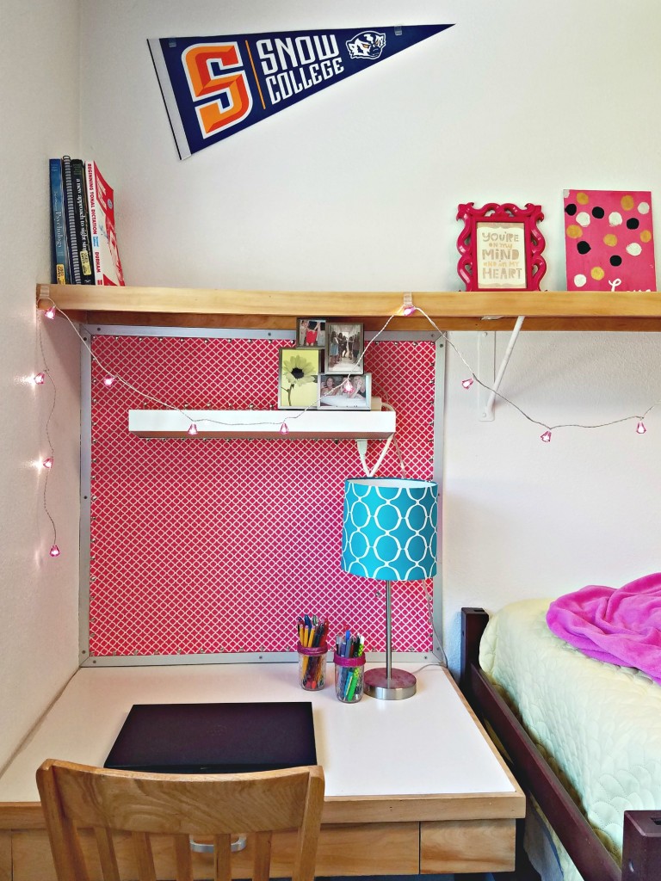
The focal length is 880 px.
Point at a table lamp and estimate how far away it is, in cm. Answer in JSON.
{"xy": [390, 551], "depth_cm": 178.0}
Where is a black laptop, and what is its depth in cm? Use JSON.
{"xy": [215, 737], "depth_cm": 164.6}
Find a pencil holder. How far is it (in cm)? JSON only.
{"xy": [349, 678], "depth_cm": 180.8}
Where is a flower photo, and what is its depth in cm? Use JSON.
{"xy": [298, 378], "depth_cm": 190.7}
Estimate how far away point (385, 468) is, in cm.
205.3
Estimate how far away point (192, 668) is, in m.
2.000
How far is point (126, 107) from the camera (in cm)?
200.3
